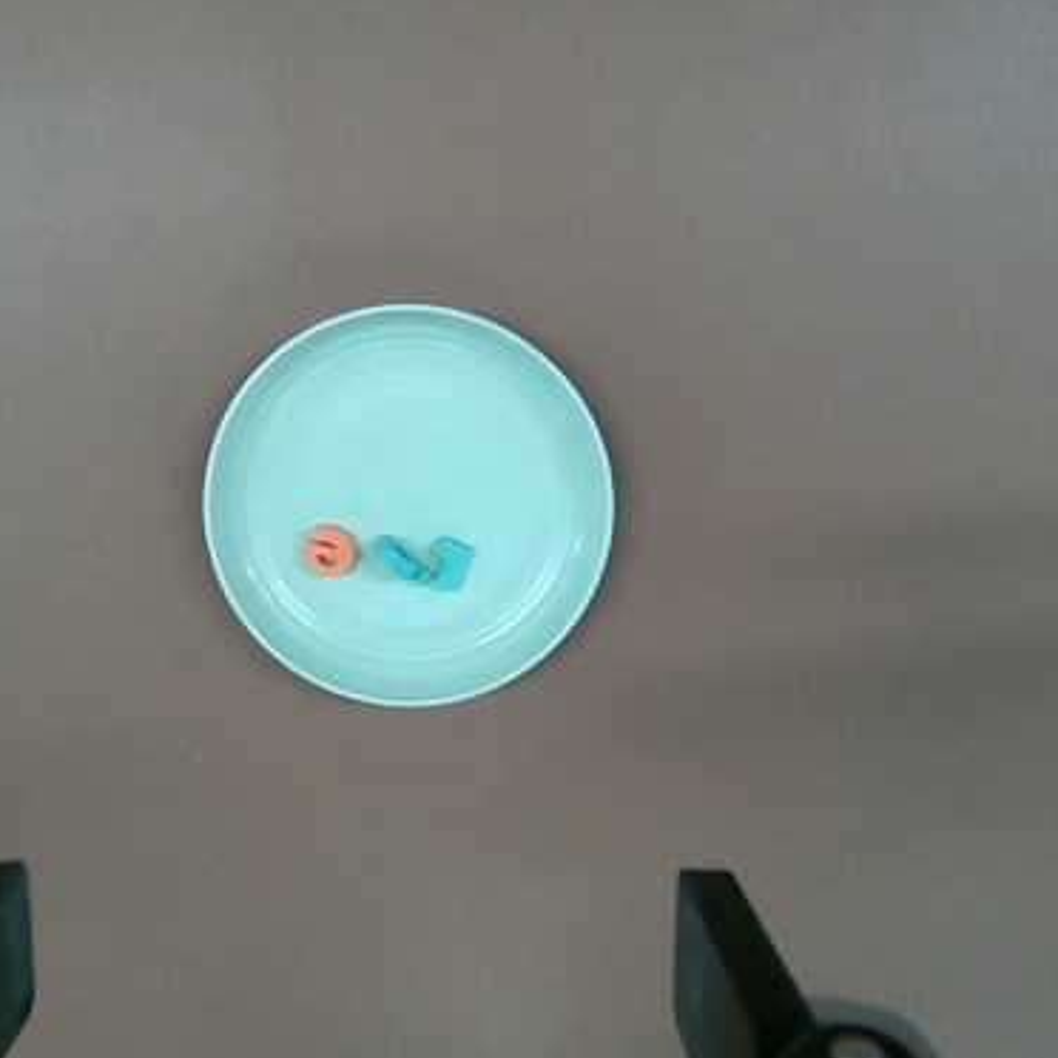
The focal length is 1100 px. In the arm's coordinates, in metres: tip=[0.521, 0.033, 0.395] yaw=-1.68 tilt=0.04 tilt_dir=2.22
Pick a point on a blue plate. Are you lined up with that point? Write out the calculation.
Blue plate: at (413, 425)
Where the gripper would land: (430, 500)
Offset right in the picture ≈ -0.008 m
Offset up in the picture ≈ 0.038 m
Picture right, in the arm's axes = (cos(yaw), sin(yaw)) = (cos(-1.68), sin(-1.68)) = (-0.109, -0.994)
Picture up, in the arm's axes = (-sin(yaw), cos(yaw)) = (0.994, -0.109)
Move = offset right * picture right + offset up * picture up = -0.008 * (-0.109, -0.994) + 0.038 * (0.994, -0.109) = (0.039, 0.004) m
Target = tip + move = (0.521, 0.033) + (0.039, 0.004) = (0.560, 0.037) m
Length of the move = sqrt(0.039^2 + 0.004^2) = 0.039 m
Lined up (within 0.02 m)? 0.039 >= 0.02, so no
